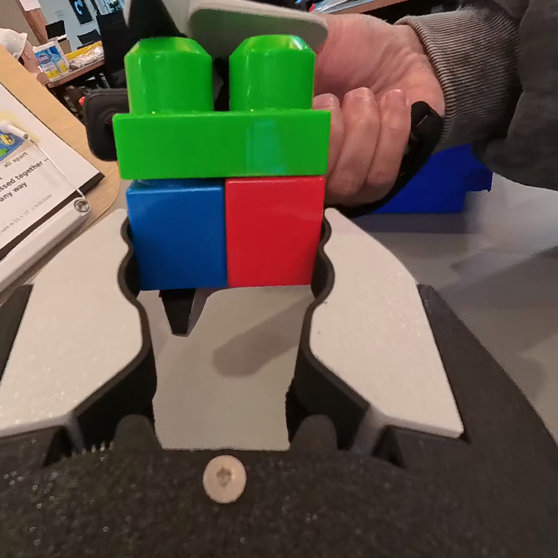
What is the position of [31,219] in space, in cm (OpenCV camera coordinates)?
(-19.0, -4.6, 23.9)

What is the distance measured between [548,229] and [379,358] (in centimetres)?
31.5

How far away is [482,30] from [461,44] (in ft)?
0.046

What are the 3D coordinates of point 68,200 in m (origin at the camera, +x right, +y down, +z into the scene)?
(-0.175, -0.065, 0.261)

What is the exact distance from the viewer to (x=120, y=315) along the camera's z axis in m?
0.077

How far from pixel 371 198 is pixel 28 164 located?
0.261 m

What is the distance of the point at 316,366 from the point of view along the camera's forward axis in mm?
74

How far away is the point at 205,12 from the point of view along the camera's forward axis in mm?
97

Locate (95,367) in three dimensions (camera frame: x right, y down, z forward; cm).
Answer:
(-3.6, 1.7, 6.7)

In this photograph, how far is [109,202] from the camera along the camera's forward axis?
0.961 ft

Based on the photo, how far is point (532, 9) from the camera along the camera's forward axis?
188mm

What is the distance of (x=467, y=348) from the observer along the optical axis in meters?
0.081

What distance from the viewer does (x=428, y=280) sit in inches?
11.97

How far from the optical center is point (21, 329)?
71 millimetres

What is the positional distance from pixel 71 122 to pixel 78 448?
1.059 feet

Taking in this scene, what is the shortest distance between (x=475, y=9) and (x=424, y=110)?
0.089 m

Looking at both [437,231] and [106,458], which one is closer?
[106,458]

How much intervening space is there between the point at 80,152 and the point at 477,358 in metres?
0.326

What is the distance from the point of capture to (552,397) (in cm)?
23.0
